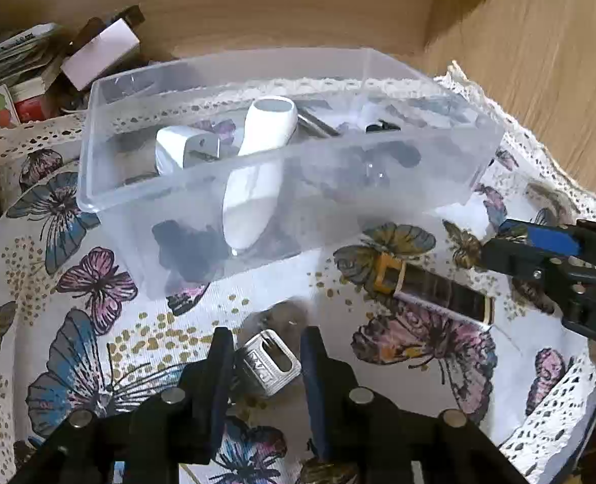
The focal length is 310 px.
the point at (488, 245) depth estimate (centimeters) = 16.3
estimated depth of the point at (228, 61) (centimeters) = 21.5
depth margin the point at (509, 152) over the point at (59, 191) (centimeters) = 14.9
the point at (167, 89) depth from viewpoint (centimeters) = 21.7
